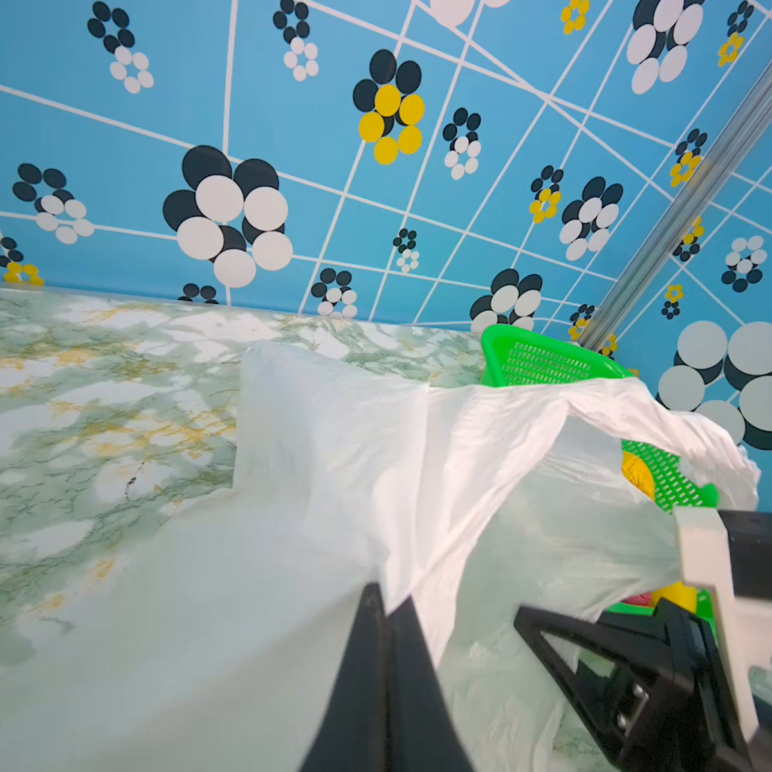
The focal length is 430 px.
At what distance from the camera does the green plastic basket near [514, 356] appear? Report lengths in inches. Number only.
24.6
